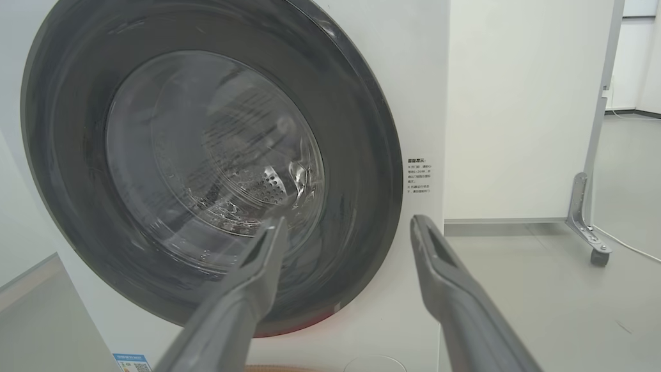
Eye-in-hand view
distance camera the spot at pixel (110, 165)
Around 45.9 cm.

what's the gap in depth from the spot at pixel (212, 61) to the spot at pixel (629, 364)
15.3 cm behind.

Along the viewing direction, how far away is the spot at pixel (297, 167)?
Roughly 44.7 cm.

